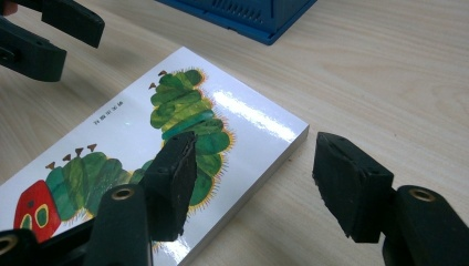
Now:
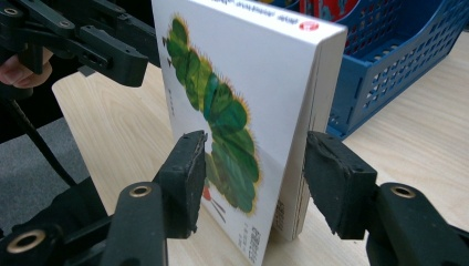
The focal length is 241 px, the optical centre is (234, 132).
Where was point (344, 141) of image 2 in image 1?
[275, 44]
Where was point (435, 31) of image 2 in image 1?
out of view
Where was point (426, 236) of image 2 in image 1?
on the gripper
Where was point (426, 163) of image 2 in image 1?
[372, 50]
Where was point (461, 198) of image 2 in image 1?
[413, 81]
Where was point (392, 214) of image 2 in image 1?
on the gripper
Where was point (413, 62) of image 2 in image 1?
out of view
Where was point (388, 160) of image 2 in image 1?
[328, 55]
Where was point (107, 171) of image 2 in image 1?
out of view
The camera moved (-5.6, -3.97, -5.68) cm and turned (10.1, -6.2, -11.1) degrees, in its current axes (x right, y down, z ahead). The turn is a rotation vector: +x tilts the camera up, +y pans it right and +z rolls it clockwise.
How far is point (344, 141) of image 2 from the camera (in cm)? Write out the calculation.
Same point in image 1: (275, 44)
Lens distortion: small
With the camera's turn undone = (275, 44) rotated by (-10.1, 6.2, 11.1) degrees = (312, 99)
Parallax in y = 99 − 141 = -42 px
Pixels from centre = 99 − 132 = -33 px
Depth = (focal length × move down − pixels from centre × move ahead) / parallax = (241 × (-3.97) − (-33) × (-5.68)) / (-42) = (-956.77 − 187.44) / (-42) = -1144.21 / (-42) = 27.2 cm
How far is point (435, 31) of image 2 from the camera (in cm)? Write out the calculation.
Same point in image 1: out of view, so can't triangulate
Estimated depth ≈ 27.0 cm
